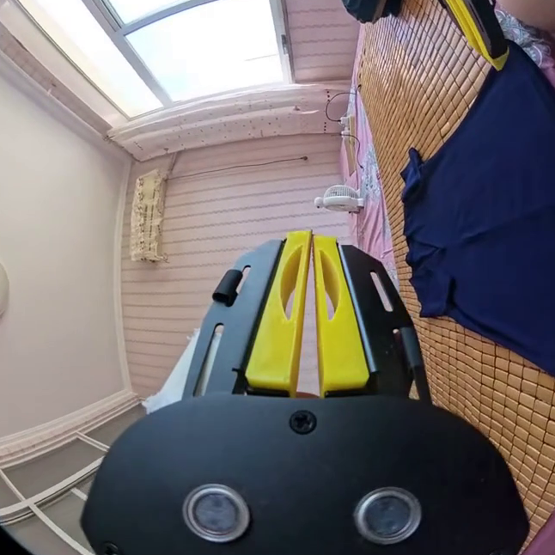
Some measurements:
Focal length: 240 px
How far is pixel (111,228) from pixel (282,102)? I need it in feet.
=> 8 ft
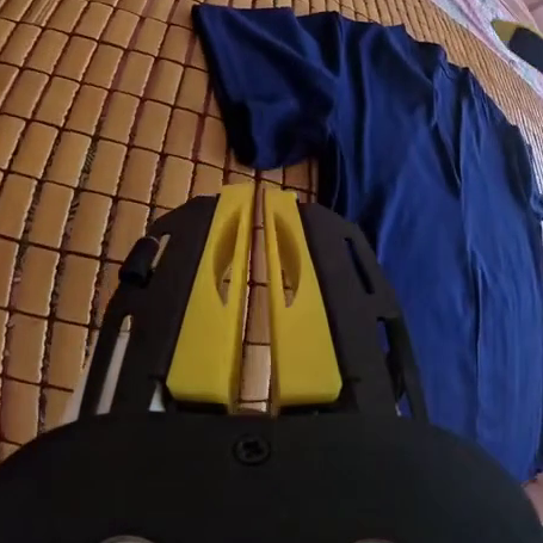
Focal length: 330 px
How far is pixel (250,18) from pixel (407,278)? I need it in feet.
=> 1 ft
